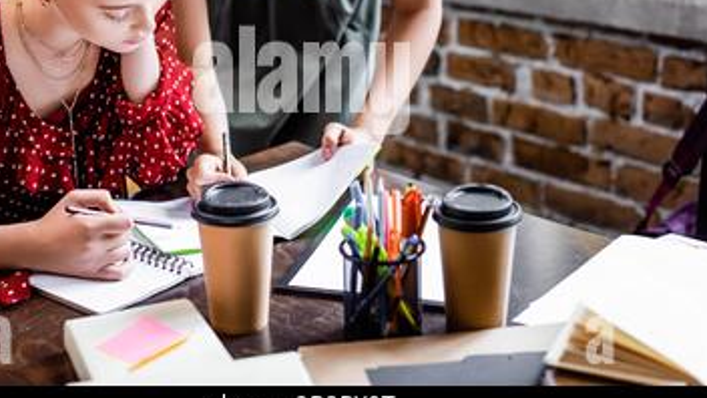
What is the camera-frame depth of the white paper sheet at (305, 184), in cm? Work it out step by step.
Edge pixels: (265, 188), (378, 146)
True size parallel to the image plane ≈ 16.1 cm
Size in pixels = √((378 - 265)² + (188 - 146)²) = 121 px
Focal length ≈ 1120 px
Depth = focal length · true size / size in pixels = 1120 · 16.1 / 121 = 149.0 cm
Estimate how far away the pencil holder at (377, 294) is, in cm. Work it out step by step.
Edge pixels: (415, 236), (414, 335)
True size parallel to the image plane ≈ 9.8 cm
Size in pixels = √((415 - 414)² + (335 - 236)²) = 99 px
Depth = focal length · true size / size in pixels = 1120 · 9.8 / 99 = 110.9 cm
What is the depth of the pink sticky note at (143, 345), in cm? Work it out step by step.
Edge pixels: (100, 349), (185, 336)
True size parallel to the image plane ≈ 8.3 cm
Size in pixels = √((185 - 100)² + (349 - 336)²) = 86 px
Depth = focal length · true size / size in pixels = 1120 · 8.3 / 86 = 108.1 cm
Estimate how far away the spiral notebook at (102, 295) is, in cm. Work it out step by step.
Edge pixels: (54, 300), (199, 253)
True size parallel to the image plane ≈ 16.7 cm
Size in pixels = √((199 - 54)² + (300 - 253)²) = 152 px
Depth = focal length · true size / size in pixels = 1120 · 16.7 / 152 = 123.1 cm
